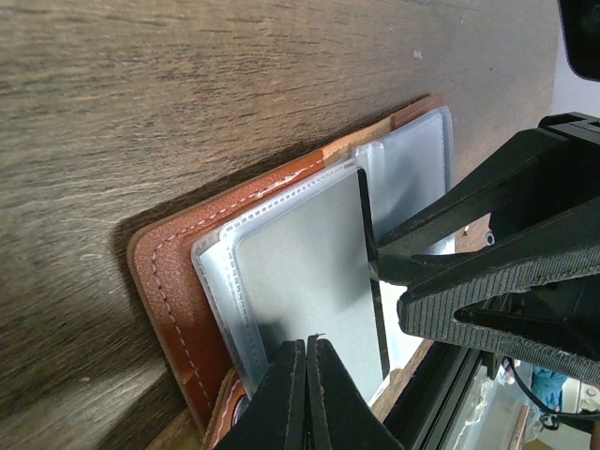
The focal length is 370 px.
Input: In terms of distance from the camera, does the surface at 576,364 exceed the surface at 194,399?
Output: Yep
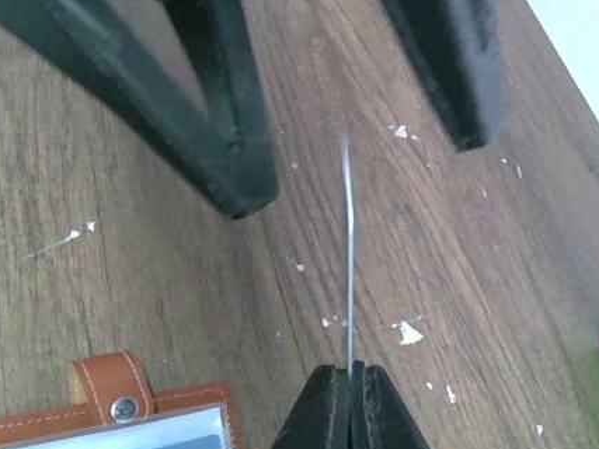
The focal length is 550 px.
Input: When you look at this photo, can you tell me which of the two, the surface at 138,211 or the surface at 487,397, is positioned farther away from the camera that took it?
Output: The surface at 487,397
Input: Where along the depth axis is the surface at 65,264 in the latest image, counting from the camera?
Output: 24.2 centimetres
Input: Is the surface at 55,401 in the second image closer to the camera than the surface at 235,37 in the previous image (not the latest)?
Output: Nope
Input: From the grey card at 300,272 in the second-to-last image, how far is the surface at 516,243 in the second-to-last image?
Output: 6.0 centimetres
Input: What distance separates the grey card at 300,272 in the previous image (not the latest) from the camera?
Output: 9.7 centimetres
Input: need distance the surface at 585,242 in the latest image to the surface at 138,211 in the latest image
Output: 40.3 centimetres
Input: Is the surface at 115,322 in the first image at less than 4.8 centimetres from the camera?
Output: Nope
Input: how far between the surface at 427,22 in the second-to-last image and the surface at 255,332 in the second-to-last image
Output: 14.9 centimetres
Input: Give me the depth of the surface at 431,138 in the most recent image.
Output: 43.2 centimetres
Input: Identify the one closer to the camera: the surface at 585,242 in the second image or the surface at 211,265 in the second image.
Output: The surface at 211,265 in the second image
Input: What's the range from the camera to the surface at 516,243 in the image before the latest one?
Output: 10.0 centimetres
